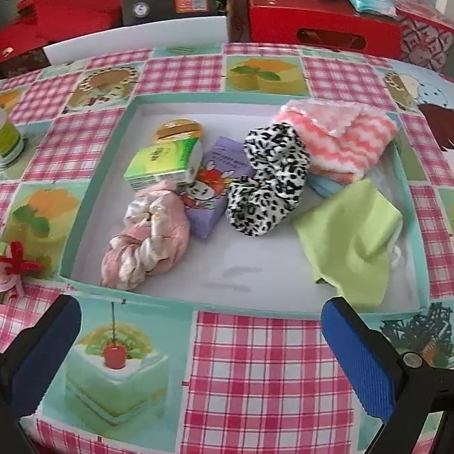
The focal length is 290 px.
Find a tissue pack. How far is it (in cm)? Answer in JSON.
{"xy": [163, 163], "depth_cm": 24.4}
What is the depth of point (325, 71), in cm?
36.0
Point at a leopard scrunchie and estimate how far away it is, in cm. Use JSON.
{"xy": [264, 182], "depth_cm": 23.5}
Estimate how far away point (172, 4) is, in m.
0.43
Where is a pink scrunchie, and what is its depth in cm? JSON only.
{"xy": [147, 239], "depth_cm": 22.0}
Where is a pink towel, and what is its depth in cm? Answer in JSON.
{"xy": [339, 140], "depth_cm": 22.4}
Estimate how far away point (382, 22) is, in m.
0.40
